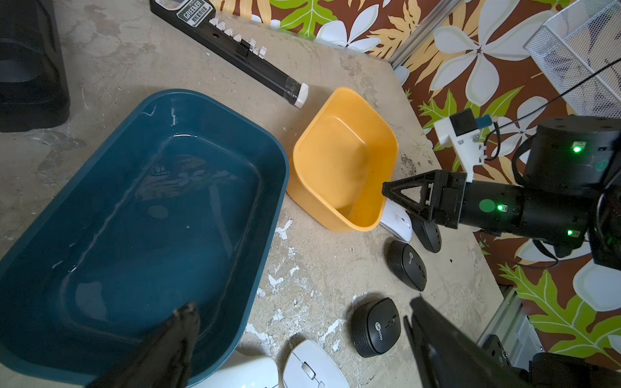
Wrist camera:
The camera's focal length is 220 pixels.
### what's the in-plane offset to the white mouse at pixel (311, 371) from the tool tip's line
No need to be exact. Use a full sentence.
The gripper is lined up with the white mouse at pixel (311, 371) once it moves 0 cm right and 19 cm down.

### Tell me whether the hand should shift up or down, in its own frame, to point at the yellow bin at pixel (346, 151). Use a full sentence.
In the gripper's frame, pointing straight at the yellow bin at pixel (346, 151) requires the gripper to move down.

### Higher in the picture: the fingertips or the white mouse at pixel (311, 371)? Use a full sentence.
In the picture, the fingertips appear higher than the white mouse at pixel (311, 371).

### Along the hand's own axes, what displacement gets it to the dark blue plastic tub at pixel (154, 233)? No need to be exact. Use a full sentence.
Measured from the fingertips in the gripper frame, the dark blue plastic tub at pixel (154, 233) lies 16 cm left, 5 cm down and 12 cm forward.

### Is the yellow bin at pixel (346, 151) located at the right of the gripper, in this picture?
Yes.

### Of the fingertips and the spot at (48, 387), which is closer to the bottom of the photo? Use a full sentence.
The spot at (48, 387) is closer to the bottom edge than the fingertips.

